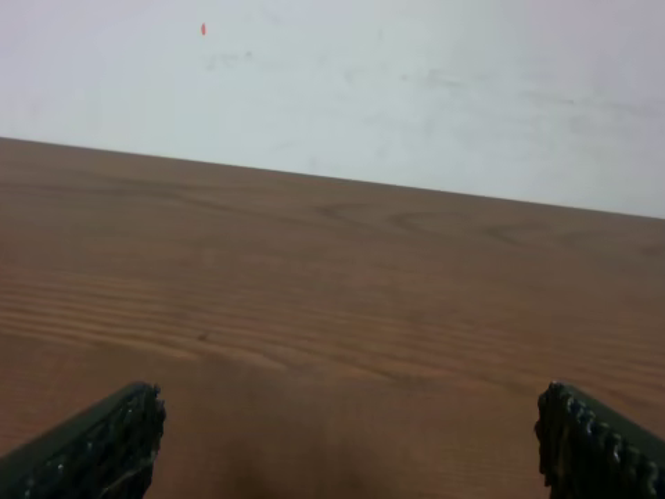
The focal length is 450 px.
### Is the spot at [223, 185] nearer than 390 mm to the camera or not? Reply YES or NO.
NO.

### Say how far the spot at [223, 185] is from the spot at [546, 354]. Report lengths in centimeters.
40.7 cm.

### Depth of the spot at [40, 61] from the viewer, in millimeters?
567 mm.

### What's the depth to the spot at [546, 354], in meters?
0.357 m.

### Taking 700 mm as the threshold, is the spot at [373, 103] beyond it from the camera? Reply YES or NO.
NO.

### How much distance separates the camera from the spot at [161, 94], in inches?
22.7 in.

